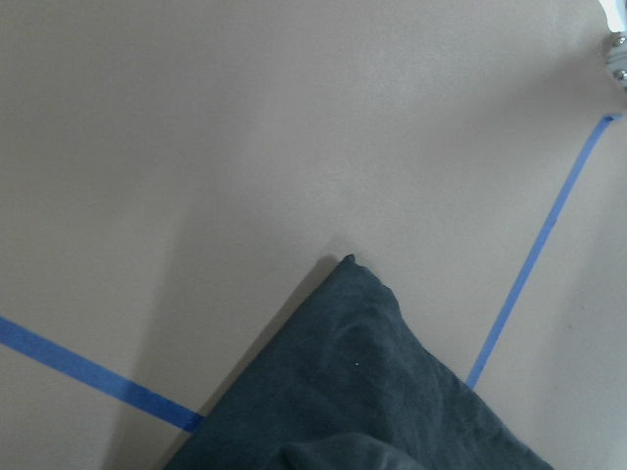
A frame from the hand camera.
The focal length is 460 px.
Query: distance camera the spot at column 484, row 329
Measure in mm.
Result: Its depth is about 320 millimetres.
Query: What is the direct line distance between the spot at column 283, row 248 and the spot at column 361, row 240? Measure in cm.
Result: Just about 4.9 centimetres.
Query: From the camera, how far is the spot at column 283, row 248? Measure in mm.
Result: The spot at column 283, row 248 sits about 251 millimetres away.
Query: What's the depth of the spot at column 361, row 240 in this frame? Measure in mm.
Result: Roughly 271 millimetres from the viewpoint.
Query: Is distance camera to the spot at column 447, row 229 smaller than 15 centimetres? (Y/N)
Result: N
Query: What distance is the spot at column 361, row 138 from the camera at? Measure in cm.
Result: Close to 26.8 centimetres.
